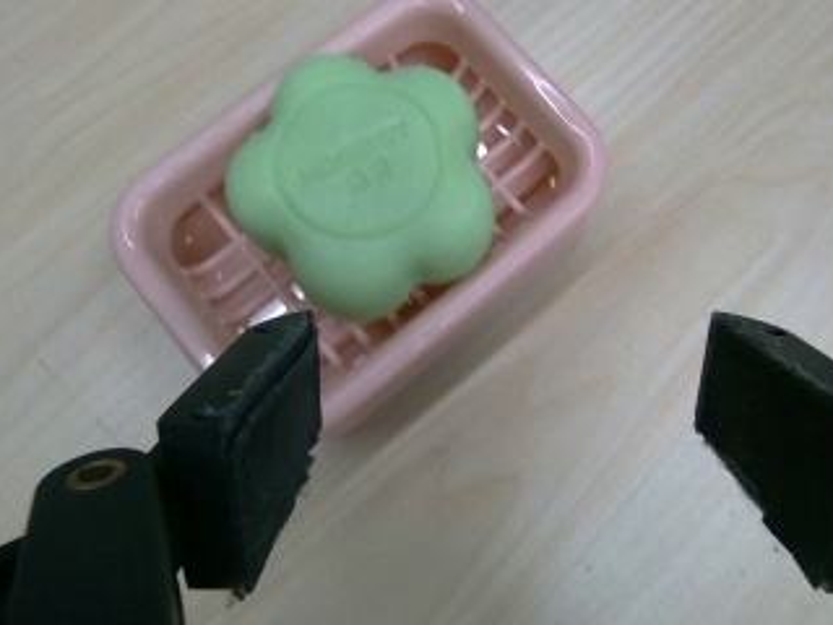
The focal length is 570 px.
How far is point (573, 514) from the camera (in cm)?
16.7
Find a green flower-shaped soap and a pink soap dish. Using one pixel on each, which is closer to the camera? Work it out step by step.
Green flower-shaped soap: at (357, 196), depth ≈ 12.8 cm
Pink soap dish: at (214, 285), depth ≈ 15.8 cm
Compare the depths: 12.8 < 15.8
Answer: green flower-shaped soap
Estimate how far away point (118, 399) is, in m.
0.170
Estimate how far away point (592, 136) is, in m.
0.156
